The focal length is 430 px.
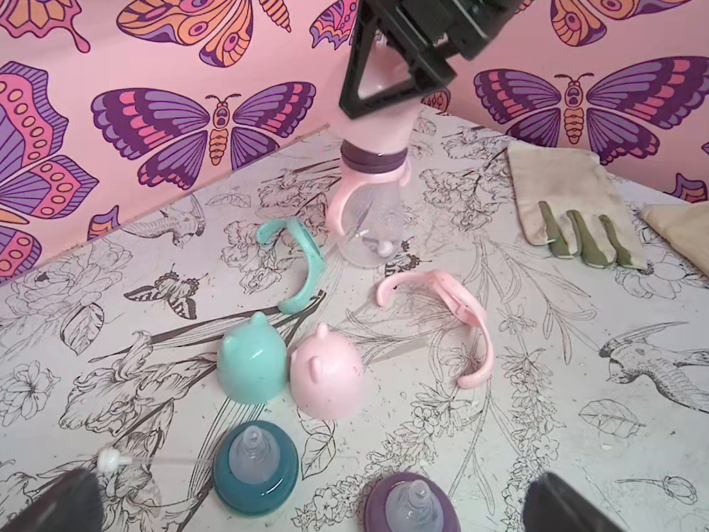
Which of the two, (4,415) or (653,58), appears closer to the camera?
(4,415)

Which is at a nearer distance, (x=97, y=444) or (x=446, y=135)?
(x=97, y=444)

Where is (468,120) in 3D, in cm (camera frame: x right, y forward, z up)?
(20.1, 80.0, 24.8)

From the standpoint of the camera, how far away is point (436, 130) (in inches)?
30.42

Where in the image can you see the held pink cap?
(376, 129)

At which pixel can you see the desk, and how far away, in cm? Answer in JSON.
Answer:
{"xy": [653, 473], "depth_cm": 36.5}

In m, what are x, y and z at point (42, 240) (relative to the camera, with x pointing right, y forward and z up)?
(-0.403, 0.523, 0.031)

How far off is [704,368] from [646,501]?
0.504ft

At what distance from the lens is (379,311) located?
0.475 m

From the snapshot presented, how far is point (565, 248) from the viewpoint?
54.0 centimetres

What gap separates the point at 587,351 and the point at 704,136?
0.361 metres

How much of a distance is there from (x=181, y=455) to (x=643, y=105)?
703 millimetres

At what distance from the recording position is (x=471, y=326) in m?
0.463

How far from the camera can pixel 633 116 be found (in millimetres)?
645

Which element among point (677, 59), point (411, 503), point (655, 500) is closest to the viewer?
point (411, 503)

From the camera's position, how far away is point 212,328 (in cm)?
45.2

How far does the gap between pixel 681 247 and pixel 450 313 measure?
292 mm

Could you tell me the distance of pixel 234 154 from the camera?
0.681 meters

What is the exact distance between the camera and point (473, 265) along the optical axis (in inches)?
20.89
